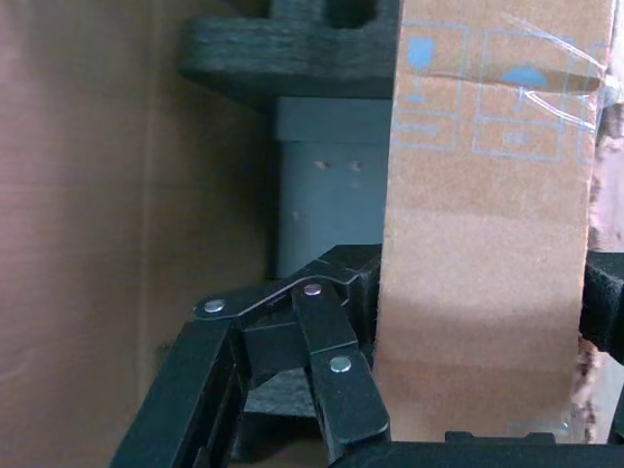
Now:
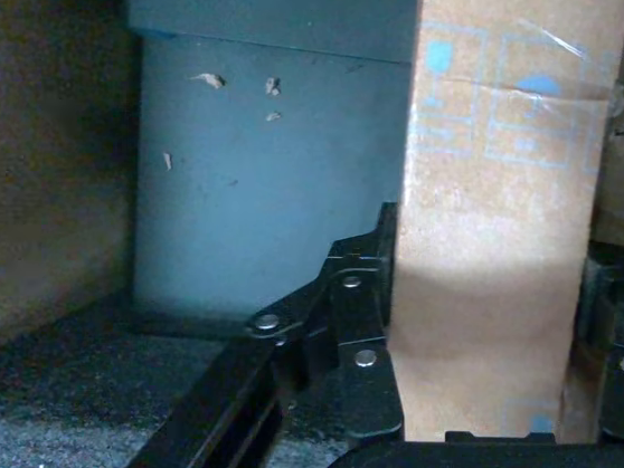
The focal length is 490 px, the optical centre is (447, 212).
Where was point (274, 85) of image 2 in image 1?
[358, 165]
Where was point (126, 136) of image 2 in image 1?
[271, 203]
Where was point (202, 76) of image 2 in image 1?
[314, 163]
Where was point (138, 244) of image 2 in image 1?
[276, 270]
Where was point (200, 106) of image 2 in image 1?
[312, 181]
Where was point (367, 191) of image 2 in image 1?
hidden
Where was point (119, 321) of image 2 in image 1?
hidden
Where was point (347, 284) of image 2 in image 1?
on the gripper
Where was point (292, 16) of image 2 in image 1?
[367, 125]
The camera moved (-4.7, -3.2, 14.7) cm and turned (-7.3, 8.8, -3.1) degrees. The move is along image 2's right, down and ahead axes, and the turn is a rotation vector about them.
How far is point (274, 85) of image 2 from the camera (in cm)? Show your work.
In image 1: (358, 165)
Lens distortion: small
Corrected for the turn = (358, 165) rotated by (7.3, -8.8, 3.1) degrees = (279, 90)
Disparity in x = 279 - 274 = 5 px, too small to triangulate
Estimated depth ≈ 27.7 cm
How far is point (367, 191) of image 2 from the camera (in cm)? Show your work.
In image 1: hidden, so can't triangulate
Estimated depth ≈ 29.4 cm
